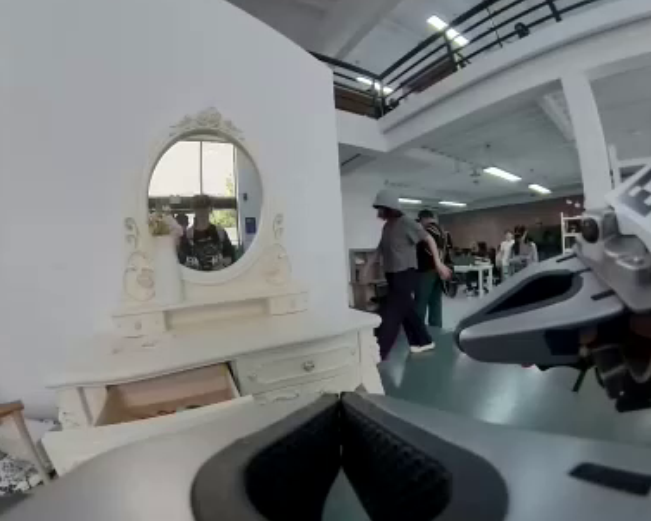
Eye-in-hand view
**Is the spot at (x=363, y=31) nearer to the camera than the spot at (x=323, y=187), or the other way round?**
Of the spot at (x=323, y=187) and the spot at (x=363, y=31), the shallower in depth is the spot at (x=323, y=187).

**Quick one: depth of the spot at (x=484, y=240)? In feet, please.**
From where the picture was taken, the spot at (x=484, y=240) is about 19.7 ft away.

**What's the camera depth reading for the spot at (x=487, y=199)? In feet, please.**
The spot at (x=487, y=199) appears at a camera distance of 19.7 ft.

**Tell me which of the spot at (x=453, y=192) and the spot at (x=296, y=140) is more distant from the lens.**
Out of the spot at (x=453, y=192) and the spot at (x=296, y=140), the one further from the camera is the spot at (x=453, y=192).

**what depth is the spot at (x=555, y=226) at
In feet, please.**
From where the picture was taken, the spot at (x=555, y=226) is about 16.5 ft away.

**Distance, the spot at (x=487, y=199) to the spot at (x=323, y=187)? In feet, please.**
The vector from the spot at (x=487, y=199) to the spot at (x=323, y=187) has a length of 21.2 ft.

